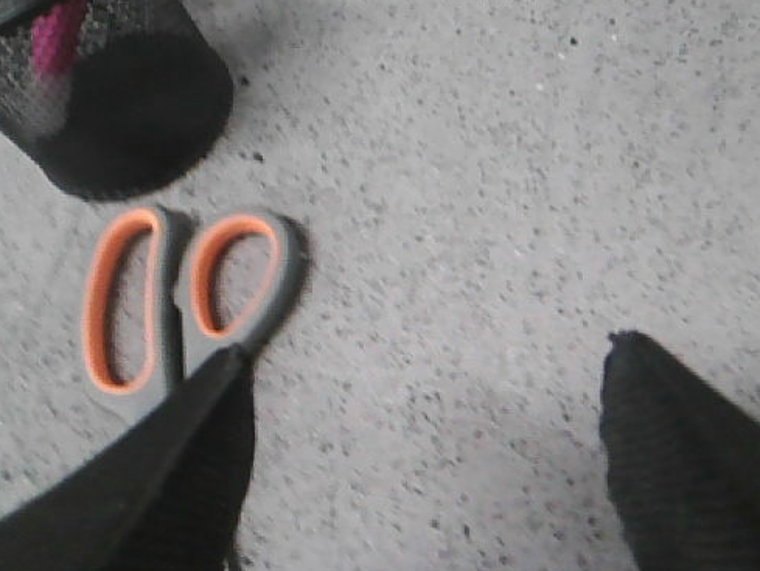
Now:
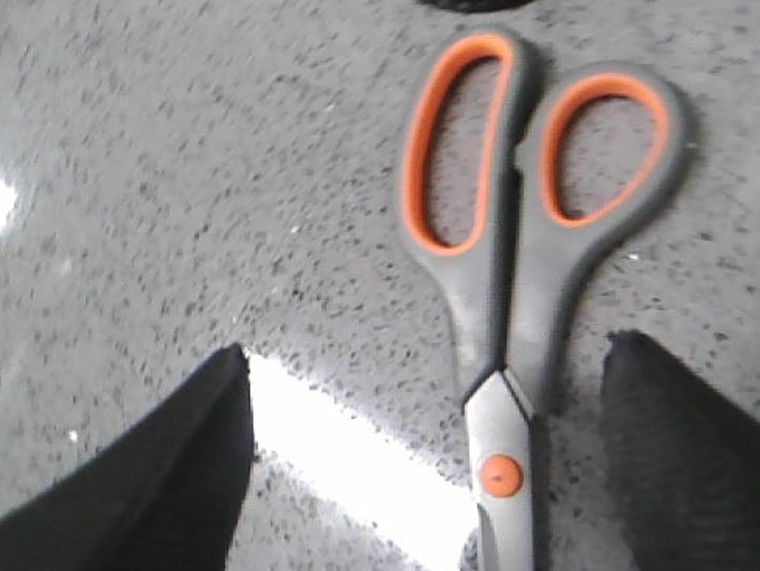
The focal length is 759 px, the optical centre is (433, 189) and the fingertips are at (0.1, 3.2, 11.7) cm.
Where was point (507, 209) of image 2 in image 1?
[173, 341]
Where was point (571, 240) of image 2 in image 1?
[222, 348]
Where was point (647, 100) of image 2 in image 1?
[267, 231]
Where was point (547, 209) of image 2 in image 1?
[202, 329]
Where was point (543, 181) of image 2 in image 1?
[196, 309]
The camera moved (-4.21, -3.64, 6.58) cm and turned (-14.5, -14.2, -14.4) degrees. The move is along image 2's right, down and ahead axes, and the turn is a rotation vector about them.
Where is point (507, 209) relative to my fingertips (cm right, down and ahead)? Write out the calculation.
Match in image 1: (173, 341)
Lens distortion: small
Without the rotation = (173, 341) rotated by (14.5, 14.2, 14.4) degrees = (367, 103)
Disparity in x = 367 - 507 = -140 px
Pixels from centre = 367 - 433 = -66 px
Depth = (focal length * move right - pixels from centre * move ahead) / disparity = (759 * (-4.21) - (-66) * 6.58) / (-140) = (-3195.39 - (-434.28)) / (-140) = -2761.11 / (-140) = 19.7 cm
Right of the camera = (x - centre x) * depth / focal length = (507 - 433) * 19.7 / 759 = 1.9 cm
Down from the camera = (y - centre y) * depth / focal length = (209 - 189) * 19.7 / 759 = 0.5 cm
From the fingertips = (right, down, depth) - fingertips = (1.9, 0.5, 19.7) - (0.1, 3.2, 11.7) = (1.8, -2.7, 8.0) cm
Would the fingertips close on that exact spot? no
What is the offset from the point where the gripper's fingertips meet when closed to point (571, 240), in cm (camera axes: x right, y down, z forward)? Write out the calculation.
Match in image 1: (222, 348)
Lens distortion: small
Without the rotation = (222, 348) rotated by (14.5, 14.2, 14.4) degrees = (408, 121)
Disparity in x = 408 - 571 = -163 px
Pixels from centre = 408 - 433 = -25 px
Depth = (focal length * move right - pixels from centre * move ahead) / disparity = (759 * (-4.21) - (-25) * 6.58) / (-163) = (-3195.39 - (-164.5)) / (-163) = -3030.89 / (-163) = 18.6 cm
Right of the camera = (x - centre x) * depth / focal length = (571 - 433) * 18.6 / 759 = 3.4 cm
Down from the camera = (y - centre y) * depth / focal length = (240 - 189) * 18.6 / 759 = 1.2 cm
From the fingertips = (right, down, depth) - fingertips = (3.4, 1.2, 18.6) - (0.1, 3.2, 11.7) = (3.3, -2.0, 6.9) cm
Would the fingertips close on that exact spot? no
